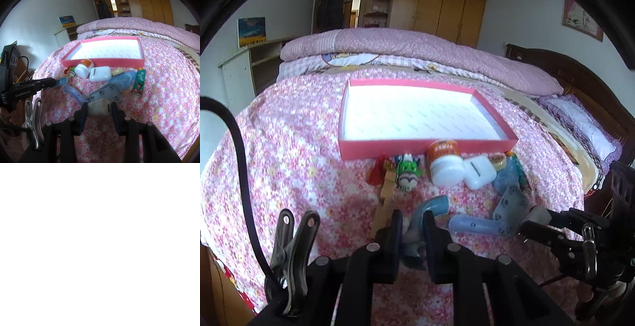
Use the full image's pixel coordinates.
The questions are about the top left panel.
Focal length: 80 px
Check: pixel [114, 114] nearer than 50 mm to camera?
No.
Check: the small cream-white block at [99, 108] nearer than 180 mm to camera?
Yes.
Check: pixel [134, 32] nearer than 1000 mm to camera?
Yes.
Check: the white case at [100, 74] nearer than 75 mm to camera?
No.
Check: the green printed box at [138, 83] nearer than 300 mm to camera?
Yes.
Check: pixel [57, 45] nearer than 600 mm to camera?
No.
